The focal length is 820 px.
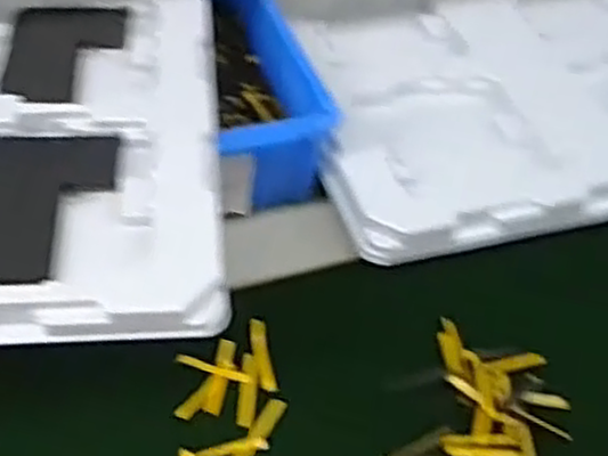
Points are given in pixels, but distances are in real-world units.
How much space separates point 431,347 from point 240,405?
9.2 centimetres

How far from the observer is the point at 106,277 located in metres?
0.313

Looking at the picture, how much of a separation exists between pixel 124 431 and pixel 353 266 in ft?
0.445

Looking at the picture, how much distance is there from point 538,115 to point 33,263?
29.5 centimetres

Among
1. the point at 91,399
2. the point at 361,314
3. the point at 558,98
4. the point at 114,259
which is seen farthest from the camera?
the point at 558,98

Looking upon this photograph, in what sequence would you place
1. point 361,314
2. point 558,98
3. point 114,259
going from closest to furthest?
point 114,259 → point 361,314 → point 558,98

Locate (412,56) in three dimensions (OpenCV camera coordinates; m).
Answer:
(0.067, -0.107, 0.503)

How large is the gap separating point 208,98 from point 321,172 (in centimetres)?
7.9

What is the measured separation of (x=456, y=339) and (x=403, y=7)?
0.240 m

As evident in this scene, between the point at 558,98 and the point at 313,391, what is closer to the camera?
the point at 313,391

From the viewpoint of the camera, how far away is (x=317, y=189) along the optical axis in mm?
440

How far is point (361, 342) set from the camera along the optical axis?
39.0 centimetres

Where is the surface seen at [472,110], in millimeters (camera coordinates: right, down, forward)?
(97, -69, 472)

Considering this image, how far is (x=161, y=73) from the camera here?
1.292 feet

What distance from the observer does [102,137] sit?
0.364m

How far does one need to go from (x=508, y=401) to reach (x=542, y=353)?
0.116 feet

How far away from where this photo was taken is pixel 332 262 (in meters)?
0.420

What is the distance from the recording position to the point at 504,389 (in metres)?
0.379

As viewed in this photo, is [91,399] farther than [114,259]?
Yes

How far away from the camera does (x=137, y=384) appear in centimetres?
36.3

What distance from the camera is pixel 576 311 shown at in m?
0.407

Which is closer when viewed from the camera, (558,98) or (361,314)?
(361,314)

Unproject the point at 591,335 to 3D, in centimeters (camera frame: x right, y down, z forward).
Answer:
(13.3, 4.8, 40.1)
